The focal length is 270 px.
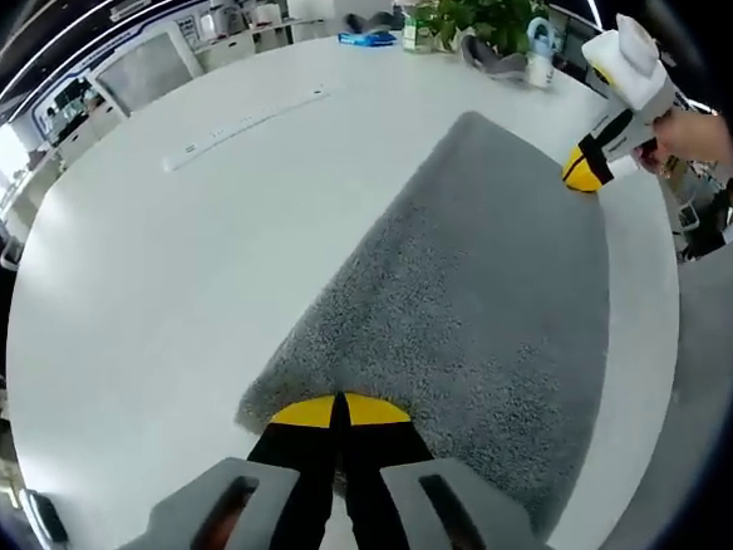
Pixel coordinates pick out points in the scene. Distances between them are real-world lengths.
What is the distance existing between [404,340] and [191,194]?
233 mm

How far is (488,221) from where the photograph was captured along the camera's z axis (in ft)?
0.546

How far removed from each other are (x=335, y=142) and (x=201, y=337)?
212 millimetres

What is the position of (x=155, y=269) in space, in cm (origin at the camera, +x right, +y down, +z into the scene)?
(-16.9, -0.5, 16.4)

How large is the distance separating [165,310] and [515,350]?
222mm

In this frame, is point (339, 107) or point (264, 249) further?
point (339, 107)

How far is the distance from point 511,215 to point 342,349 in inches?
5.90

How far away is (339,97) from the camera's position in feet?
1.020

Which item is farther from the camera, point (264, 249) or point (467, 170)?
point (467, 170)

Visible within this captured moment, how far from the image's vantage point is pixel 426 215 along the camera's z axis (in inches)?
6.68

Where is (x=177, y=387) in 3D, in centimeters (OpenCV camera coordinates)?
(-11.3, 6.8, 12.0)

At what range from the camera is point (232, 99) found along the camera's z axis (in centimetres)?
34.4

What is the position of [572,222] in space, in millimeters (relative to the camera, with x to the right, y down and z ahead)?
(177, -44, 173)

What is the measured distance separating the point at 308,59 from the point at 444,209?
59.0 cm

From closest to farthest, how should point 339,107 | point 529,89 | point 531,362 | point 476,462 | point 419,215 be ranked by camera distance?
point 476,462
point 531,362
point 419,215
point 339,107
point 529,89

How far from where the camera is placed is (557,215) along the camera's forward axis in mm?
176

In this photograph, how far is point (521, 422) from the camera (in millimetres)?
102

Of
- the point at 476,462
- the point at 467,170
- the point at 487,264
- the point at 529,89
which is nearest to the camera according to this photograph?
the point at 476,462

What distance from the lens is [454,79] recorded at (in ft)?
1.259

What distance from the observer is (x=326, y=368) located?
0.388 feet

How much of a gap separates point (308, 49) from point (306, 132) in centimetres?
60.2

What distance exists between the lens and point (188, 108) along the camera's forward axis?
0.356 metres

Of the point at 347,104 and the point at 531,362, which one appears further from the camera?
the point at 347,104
